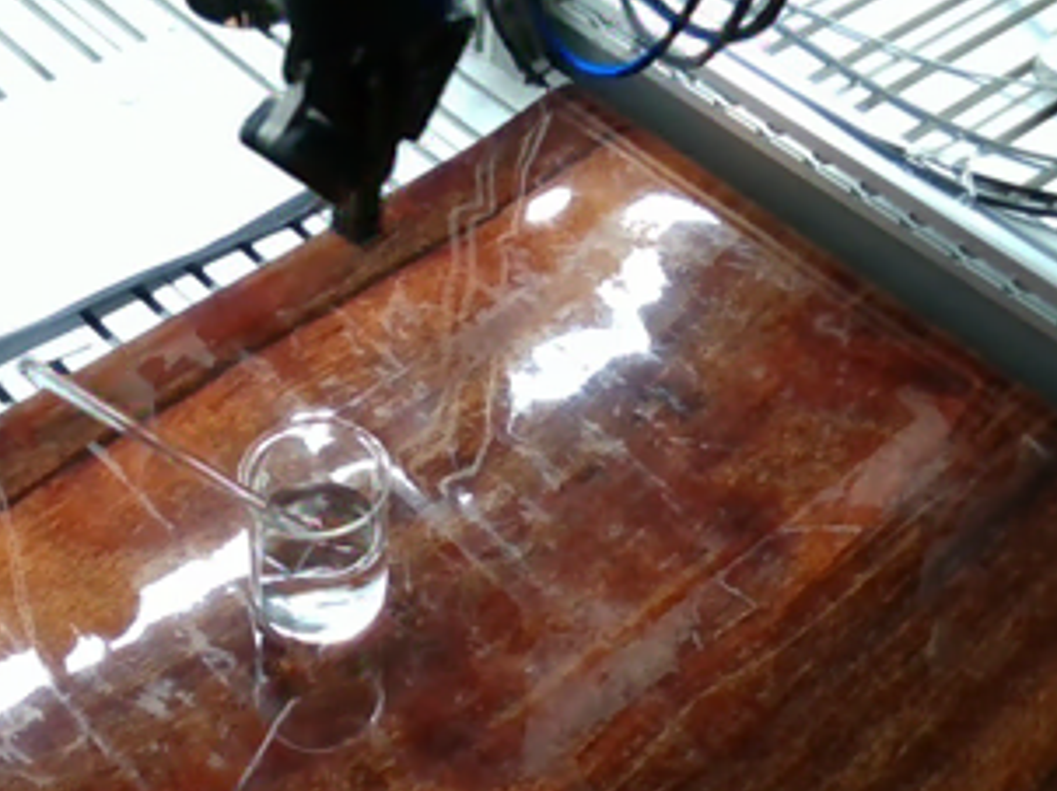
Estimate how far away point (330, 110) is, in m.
0.667
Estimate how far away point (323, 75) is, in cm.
64.8
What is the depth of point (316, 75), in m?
0.646
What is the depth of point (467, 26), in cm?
70.6
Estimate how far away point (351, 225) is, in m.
0.743
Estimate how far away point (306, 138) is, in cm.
66.5
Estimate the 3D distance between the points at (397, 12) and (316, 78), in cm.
4.4
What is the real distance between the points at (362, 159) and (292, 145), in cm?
5.6
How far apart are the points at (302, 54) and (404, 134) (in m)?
0.089
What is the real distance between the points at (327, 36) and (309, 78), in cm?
2.1
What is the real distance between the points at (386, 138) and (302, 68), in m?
0.069
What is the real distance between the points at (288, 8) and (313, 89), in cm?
3.2
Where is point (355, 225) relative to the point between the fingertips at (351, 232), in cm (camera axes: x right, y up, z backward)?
0.2, -0.1, 1.7
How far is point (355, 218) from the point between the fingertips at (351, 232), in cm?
2.0
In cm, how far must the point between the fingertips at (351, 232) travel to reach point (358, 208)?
2.7
